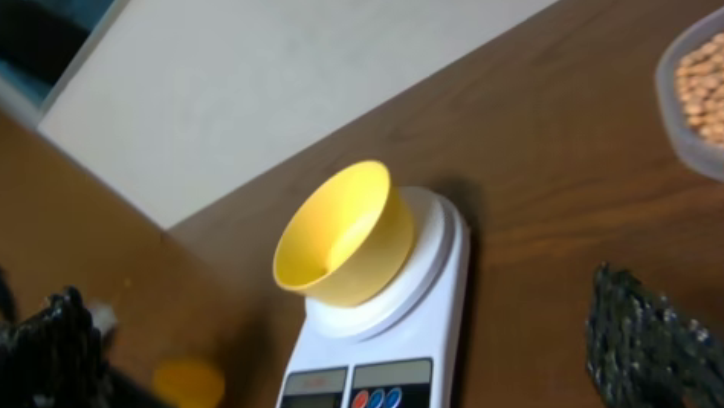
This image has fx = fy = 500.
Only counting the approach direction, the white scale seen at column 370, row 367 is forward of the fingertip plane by 169 millimetres.
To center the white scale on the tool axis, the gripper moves 28 millimetres to the right and 196 millimetres down.
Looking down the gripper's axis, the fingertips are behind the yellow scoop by 199 millimetres.
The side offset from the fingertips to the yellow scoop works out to 27 millimetres to the right.
